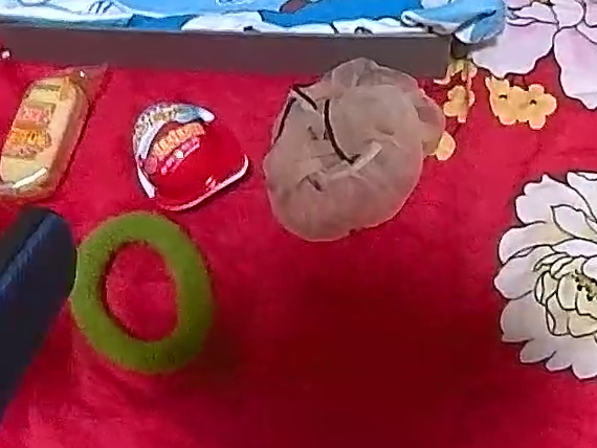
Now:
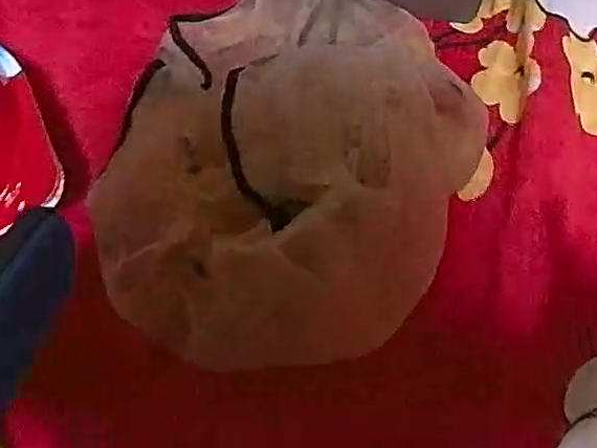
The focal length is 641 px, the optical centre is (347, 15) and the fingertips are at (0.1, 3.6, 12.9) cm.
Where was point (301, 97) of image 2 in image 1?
[357, 112]
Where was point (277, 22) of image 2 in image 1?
[342, 84]
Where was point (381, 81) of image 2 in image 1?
[393, 104]
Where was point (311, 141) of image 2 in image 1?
[363, 131]
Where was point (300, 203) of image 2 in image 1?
[361, 155]
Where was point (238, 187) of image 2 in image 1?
[334, 150]
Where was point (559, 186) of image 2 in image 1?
[486, 148]
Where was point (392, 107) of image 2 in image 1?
[397, 115]
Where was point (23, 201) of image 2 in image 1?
[219, 180]
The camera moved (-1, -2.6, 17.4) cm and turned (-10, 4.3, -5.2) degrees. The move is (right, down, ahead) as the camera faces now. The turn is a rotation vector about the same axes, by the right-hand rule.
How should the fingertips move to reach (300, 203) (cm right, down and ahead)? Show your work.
In image 1: (361, 155)
Lens distortion: small
Corrected for the turn = (361, 155) rotated by (10, -4.3, 5.2) degrees = (306, 40)
Parallax in y = 40 − 203 = -163 px
Pixels from centre = 40 − 15 = 25 px
Depth = (focal length × move down − pixels from centre × move ahead) ÷ parallax = (641 × (-2.6) − 25 × 17.4) ÷ (-163) = (-1666.6 − 435) ÷ (-163) = -2101.6 ÷ (-163) = 12.9 cm
Right of the camera = (x − centre x) × depth ÷ focal length = (300 − 347) × 12.9 ÷ 641 = -0.9 cm
Down from the camera = (y − centre y) × depth ÷ focal length = (203 − 15) × 12.9 ÷ 641 = 3.8 cm
Offset = (right, down, depth) − fingertips = (-0.9, 3.8, 12.9) − (0.1, 3.6, 12.9) = (-1.0, 0.2, 0.0) cm
Is that point where the fingertips would close? yes
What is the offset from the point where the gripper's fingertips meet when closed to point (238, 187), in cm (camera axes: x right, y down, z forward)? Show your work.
In image 1: (334, 150)
Lens distortion: small
Corrected for the turn = (334, 150) rotated by (10, -4.3, 5.2) degrees = (279, 33)
Parallax in y = 33 − 187 = -154 px
Pixels from centre = 33 − 15 = 18 px
Depth = (focal length × move down − pixels from centre × move ahead) ÷ parallax = (641 × (-2.6) − 18 × 17.4) ÷ (-154) = (-1666.6 − 313.2) ÷ (-154) = -1979.8 ÷ (-154) = 12.9 cm
Right of the camera ≈ -2.3 cm
Down from the camera ≈ 3.6 cm
Offset = (right, down, depth) − fingertips = (-2.3, 3.6, 12.9) − (0.1, 3.6, 12.9) = (-2.4, 0.0, 0.0) cm
Is that point where the fingertips would close? maybe
